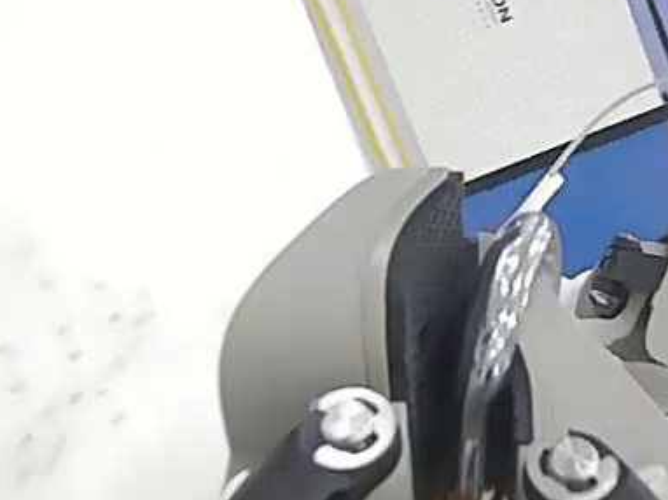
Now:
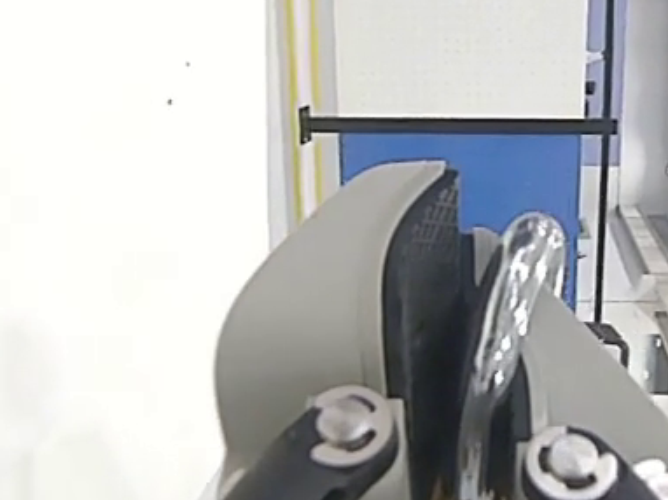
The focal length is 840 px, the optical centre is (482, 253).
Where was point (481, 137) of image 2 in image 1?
[574, 158]
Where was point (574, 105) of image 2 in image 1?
[651, 98]
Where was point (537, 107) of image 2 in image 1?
[616, 112]
